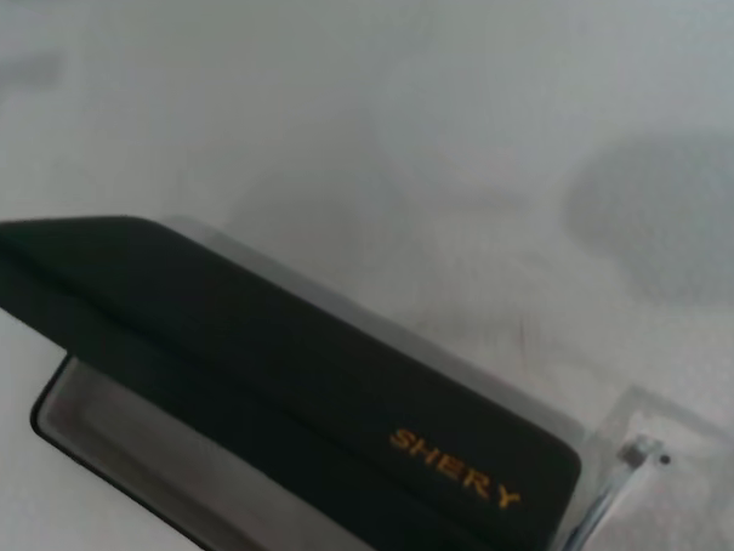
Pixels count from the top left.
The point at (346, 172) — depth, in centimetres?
26.4 cm.

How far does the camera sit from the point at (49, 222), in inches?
8.7 in.

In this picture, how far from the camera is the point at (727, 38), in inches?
9.8 in.

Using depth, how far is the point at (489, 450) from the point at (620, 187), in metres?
0.108 m.

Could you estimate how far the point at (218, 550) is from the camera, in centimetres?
23.4 cm.

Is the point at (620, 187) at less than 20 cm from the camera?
No.

